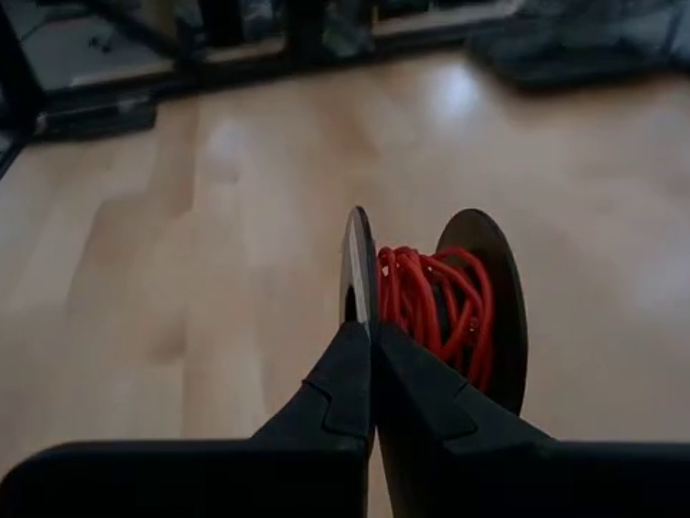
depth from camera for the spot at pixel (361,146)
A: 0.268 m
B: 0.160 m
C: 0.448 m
C
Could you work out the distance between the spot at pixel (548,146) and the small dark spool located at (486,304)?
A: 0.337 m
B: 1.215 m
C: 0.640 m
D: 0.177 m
A
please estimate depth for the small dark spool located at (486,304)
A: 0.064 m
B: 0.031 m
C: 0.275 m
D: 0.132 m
D
